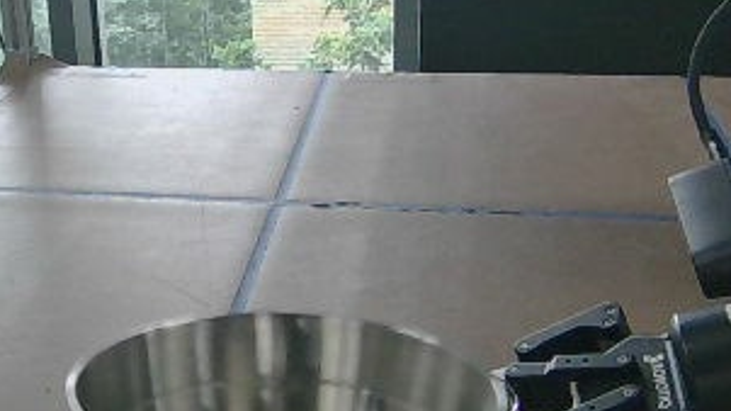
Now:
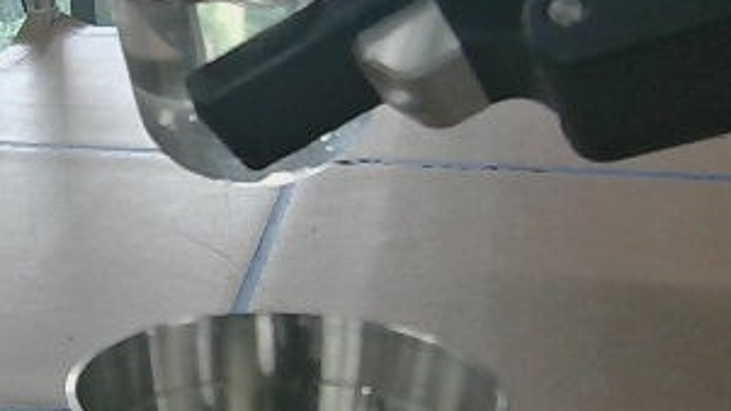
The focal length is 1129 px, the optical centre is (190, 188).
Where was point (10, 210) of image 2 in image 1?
out of view
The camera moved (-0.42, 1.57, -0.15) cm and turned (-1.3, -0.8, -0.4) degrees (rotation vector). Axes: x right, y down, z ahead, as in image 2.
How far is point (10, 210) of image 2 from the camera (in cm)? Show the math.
In image 1: out of view, so can't triangulate
Depth by eye ~ 92.4 cm
